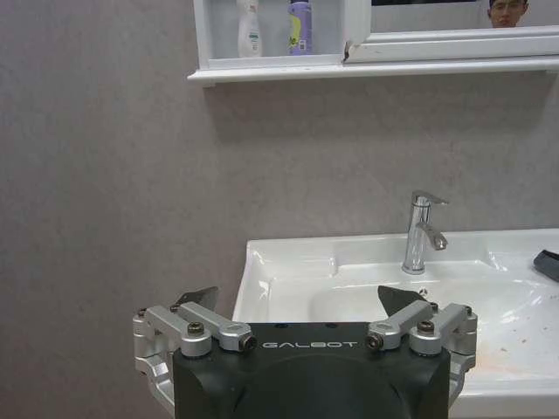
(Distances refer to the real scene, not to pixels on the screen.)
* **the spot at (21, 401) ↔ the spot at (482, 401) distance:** 1220 millimetres
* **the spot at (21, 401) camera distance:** 1014 millimetres
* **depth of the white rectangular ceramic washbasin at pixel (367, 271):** 824 millimetres
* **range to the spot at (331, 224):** 855 millimetres
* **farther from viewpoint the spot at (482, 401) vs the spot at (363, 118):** the spot at (363, 118)
